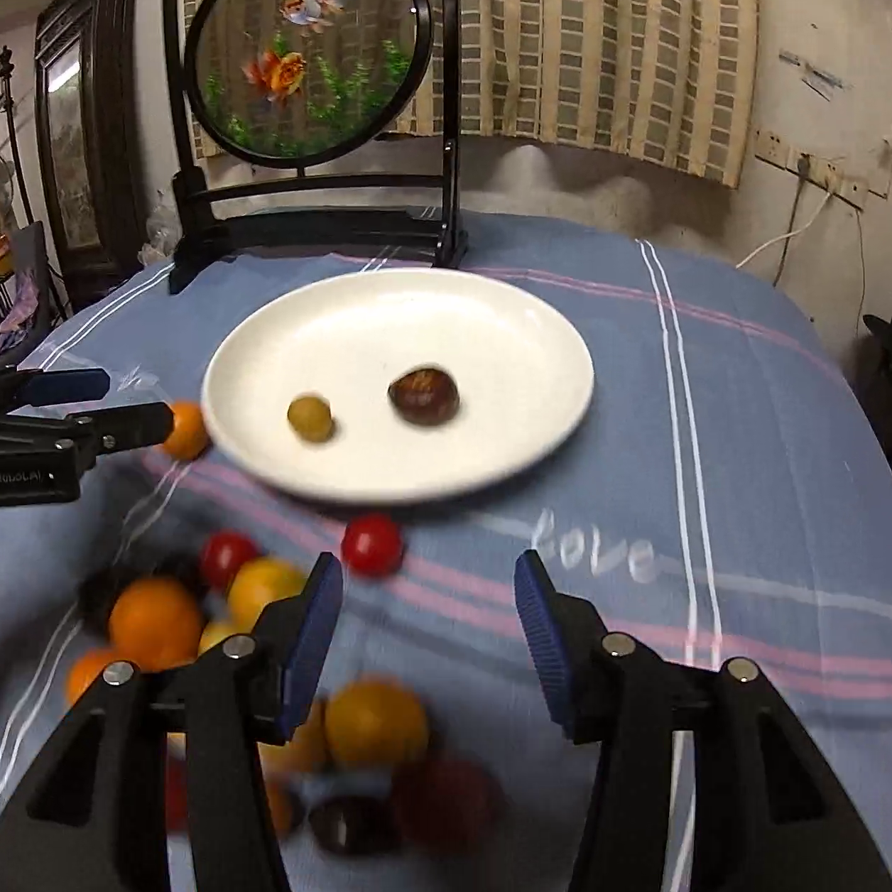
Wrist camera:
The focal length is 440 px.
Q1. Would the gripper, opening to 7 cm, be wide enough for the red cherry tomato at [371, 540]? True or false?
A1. true

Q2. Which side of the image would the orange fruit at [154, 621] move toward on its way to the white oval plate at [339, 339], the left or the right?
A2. right

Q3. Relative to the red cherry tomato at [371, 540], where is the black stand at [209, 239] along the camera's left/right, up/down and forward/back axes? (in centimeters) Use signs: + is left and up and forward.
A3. [+26.7, +32.2, +28.6]

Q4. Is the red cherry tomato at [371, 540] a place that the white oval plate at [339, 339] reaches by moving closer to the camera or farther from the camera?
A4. closer

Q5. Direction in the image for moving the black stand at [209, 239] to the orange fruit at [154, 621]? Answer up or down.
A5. down

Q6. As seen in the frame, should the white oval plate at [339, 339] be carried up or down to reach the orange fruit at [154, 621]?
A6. down

